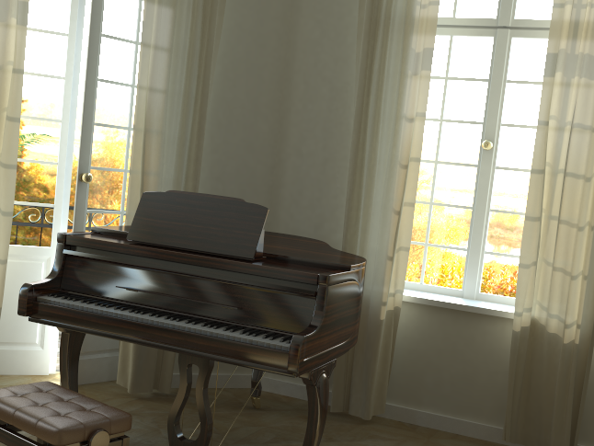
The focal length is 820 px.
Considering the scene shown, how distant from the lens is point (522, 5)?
5472mm

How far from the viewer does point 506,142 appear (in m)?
5.52

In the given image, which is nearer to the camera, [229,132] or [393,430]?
[393,430]

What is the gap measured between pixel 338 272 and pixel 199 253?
0.71 meters

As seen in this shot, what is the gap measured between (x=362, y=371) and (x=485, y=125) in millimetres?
1851

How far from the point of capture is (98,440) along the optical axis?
122 inches

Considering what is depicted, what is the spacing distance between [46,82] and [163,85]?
85 centimetres

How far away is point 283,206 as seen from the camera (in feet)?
19.1

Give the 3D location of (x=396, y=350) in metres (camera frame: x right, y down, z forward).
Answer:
(0.68, 0.87, 5.51)

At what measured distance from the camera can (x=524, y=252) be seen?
5001mm

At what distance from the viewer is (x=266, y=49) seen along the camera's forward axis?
5744 millimetres

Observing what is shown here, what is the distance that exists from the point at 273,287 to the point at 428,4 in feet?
8.03

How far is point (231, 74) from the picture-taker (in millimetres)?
5667

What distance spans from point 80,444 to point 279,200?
9.91 feet

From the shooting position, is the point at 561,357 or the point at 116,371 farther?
the point at 116,371

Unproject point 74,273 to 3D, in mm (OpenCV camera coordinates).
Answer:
(-1133, 259, 4149)

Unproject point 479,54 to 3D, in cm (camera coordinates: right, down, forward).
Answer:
(124, -114, 559)

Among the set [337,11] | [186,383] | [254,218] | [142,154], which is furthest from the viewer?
[337,11]

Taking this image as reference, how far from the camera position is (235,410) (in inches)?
210

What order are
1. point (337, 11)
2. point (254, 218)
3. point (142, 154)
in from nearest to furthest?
point (254, 218) < point (142, 154) < point (337, 11)

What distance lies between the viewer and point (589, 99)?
4.84 meters

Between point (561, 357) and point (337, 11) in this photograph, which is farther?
point (337, 11)

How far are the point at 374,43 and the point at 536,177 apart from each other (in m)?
1.36
